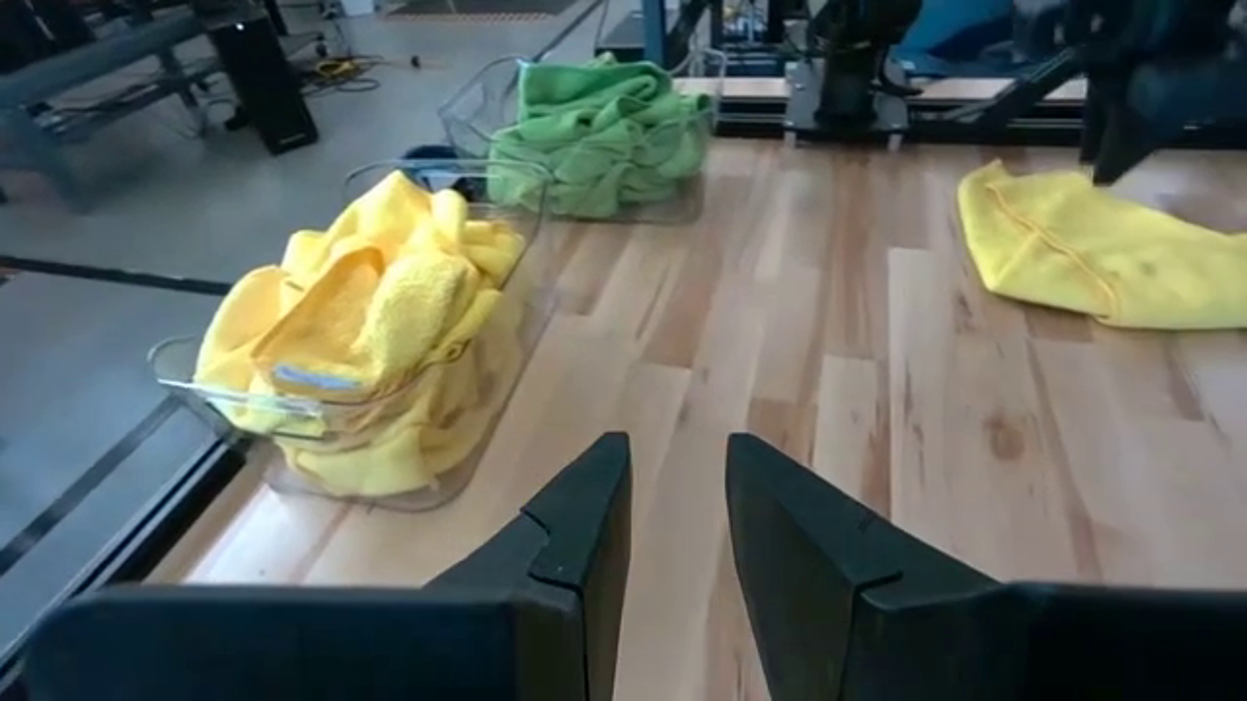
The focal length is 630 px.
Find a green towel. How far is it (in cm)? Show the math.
Pixel: (612, 129)
Edge pixels: (517, 122), (705, 158)
Size in the image = sqrt((705 - 517)**2 + (158 - 122)**2) = 191 px
Actual size ~ 17.7 cm
Depth = focal length * actual size / size in the image = 630 * 17.7 / 191 = 58.4 cm
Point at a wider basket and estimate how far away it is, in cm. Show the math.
Pixel: (626, 174)
Edge pixels: (447, 136), (712, 136)
Size in the image = 712 - 447 = 265 px
Actual size ~ 25.2 cm
Depth = focal length * actual size / size in the image = 630 * 25.2 / 265 = 59.9 cm
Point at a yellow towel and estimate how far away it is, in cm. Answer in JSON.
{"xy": [1080, 252], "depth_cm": 46.3}
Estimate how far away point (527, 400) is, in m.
0.444
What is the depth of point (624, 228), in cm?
60.2
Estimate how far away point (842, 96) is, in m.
0.664
